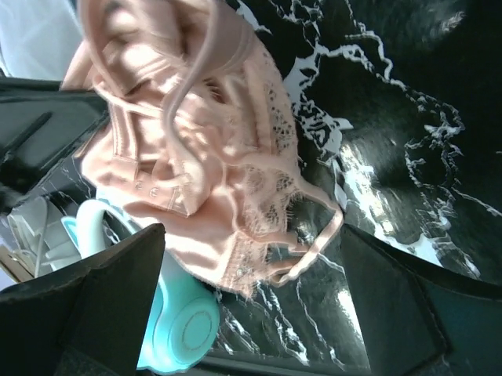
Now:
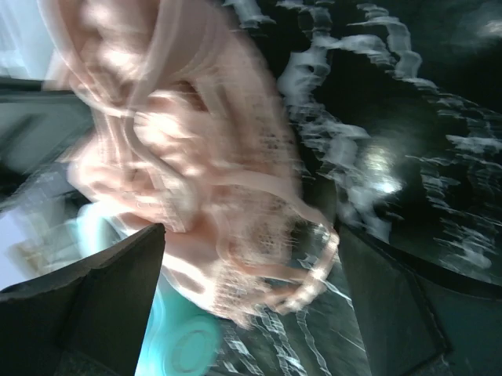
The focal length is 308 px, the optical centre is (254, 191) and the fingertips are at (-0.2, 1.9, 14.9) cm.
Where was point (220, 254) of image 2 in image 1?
[235, 228]
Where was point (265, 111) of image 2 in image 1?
[281, 102]
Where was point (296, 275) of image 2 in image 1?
[298, 248]
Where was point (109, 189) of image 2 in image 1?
[120, 181]
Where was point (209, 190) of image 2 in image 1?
[223, 173]
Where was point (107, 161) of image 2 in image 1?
[121, 154]
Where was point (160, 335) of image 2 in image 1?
[165, 318]
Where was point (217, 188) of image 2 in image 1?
[232, 170]
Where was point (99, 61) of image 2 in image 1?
[119, 62]
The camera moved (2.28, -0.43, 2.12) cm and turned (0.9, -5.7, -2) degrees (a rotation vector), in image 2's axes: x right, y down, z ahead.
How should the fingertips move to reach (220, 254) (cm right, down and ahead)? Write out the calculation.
In image 1: (235, 228)
Lens distortion: small
Corrected for the turn = (235, 228) rotated by (-0.9, 5.7, 2) degrees = (264, 233)
Shift in x = 264 − 220 = 44 px
Pixels from centre = 264 − 254 = 10 px
Depth = (focal length × move right − pixels from centre × move ahead) / shift = (308 × 2.28 − 10 × 2.12) / 44 = (702.24 − 21.2) / 44 = 681.04 / 44 = 15.5 cm
Right of the camera = (x − centre x) × depth / focal length = (220 − 254) × 15.5 / 308 = -1.7 cm
Down from the camera = (y − centre y) × depth / focal length = (254 − 191) × 15.5 / 308 = 3.2 cm
Offset = (right, down, depth) − fingertips = (-1.7, 3.2, 15.5) − (-0.2, 1.9, 14.9) = (-1.5, 1.3, 0.6) cm
Would the fingertips close on that exact spot? maybe
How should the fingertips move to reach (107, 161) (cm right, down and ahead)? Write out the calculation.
In image 1: (121, 154)
Lens distortion: small
Corrected for the turn = (121, 154) rotated by (-0.9, 5.7, 2) degrees = (157, 156)
Shift in x = 157 − 107 = 50 px
Pixels from centre = 157 − 254 = -97 px
Depth = (focal length × move right − pixels from centre × move ahead) / shift = (308 × 2.28 − (-97) × 2.12) / 50 = (702.24 − (-205.64)) / 50 = 907.88 / 50 = 18.2 cm
Right of the camera = (x − centre x) × depth / focal length = (107 − 254) × 18.2 / 308 = -8.7 cm
Down from the camera = (y − centre y) × depth / focal length = (161 − 191) × 18.2 / 308 = -1.8 cm
Offset = (right, down, depth) − fingertips = (-8.7, -1.8, 18.2) − (-0.2, 1.9, 14.9) = (-8.5, -3.7, 3.3) cm
Would the fingertips close on that exact spot? no
